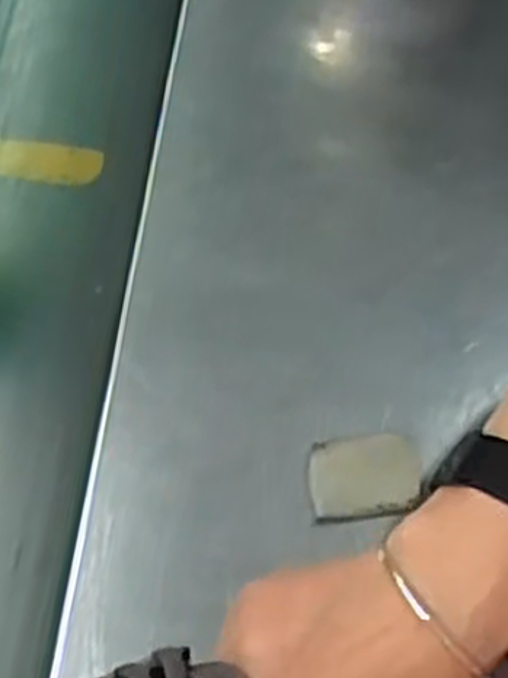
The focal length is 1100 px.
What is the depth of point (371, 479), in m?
0.519
